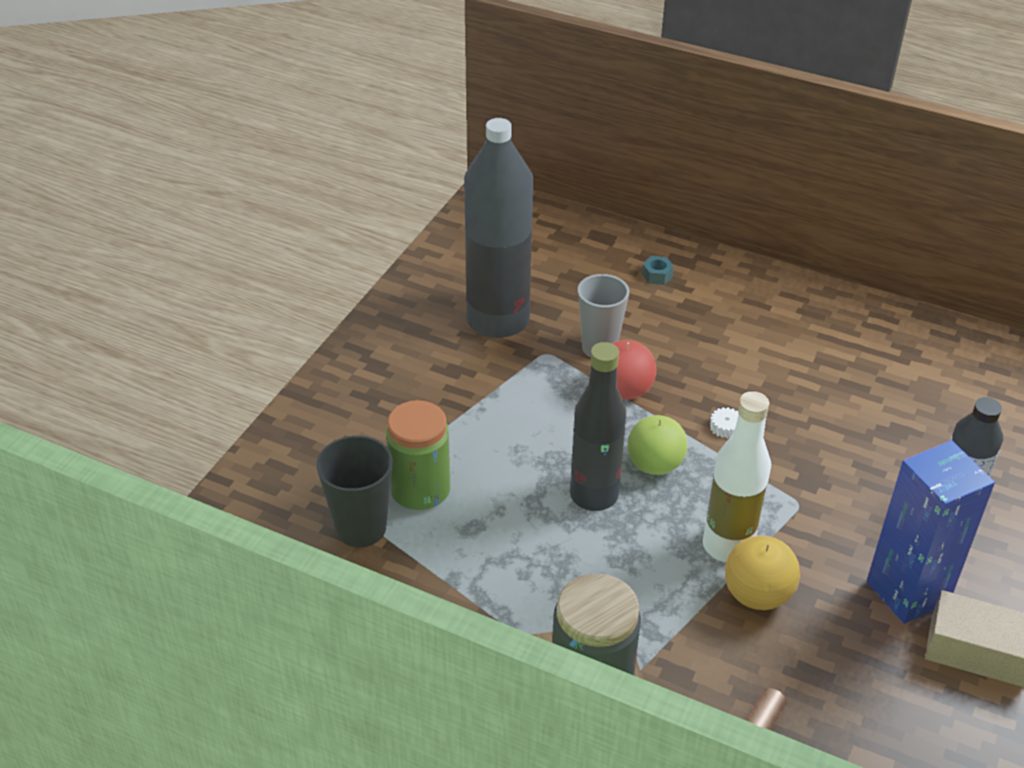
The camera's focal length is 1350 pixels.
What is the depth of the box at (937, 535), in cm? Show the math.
Physical size ~ 9.4 cm
Edge pixels: (886, 516), (970, 548)
Size in the image = sqrt((970 - 886)**2 + (548 - 516)**2) = 90 px
Distance from the camera = focal length * physical size / size in the image = 1350 * 9.4 / 90 = 141.0 cm
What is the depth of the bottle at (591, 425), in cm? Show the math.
Physical size ~ 5.8 cm
Edge pixels: (573, 424), (624, 428)
Size in the image = sqrt((624 - 573)**2 + (428 - 424)**2) = 51 px
Distance from the camera = focal length * physical size / size in the image = 1350 * 5.8 / 51 = 153.5 cm
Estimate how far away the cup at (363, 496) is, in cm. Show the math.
Physical size ~ 12.7 cm
Edge pixels: (346, 437), (377, 541)
Size in the image = sqrt((377 - 346)**2 + (541 - 437)**2) = 109 px
Distance from the camera = focal length * physical size / size in the image = 1350 * 12.7 / 109 = 157.3 cm
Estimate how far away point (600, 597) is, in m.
1.26
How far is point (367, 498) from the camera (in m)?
1.51
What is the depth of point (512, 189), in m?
1.69
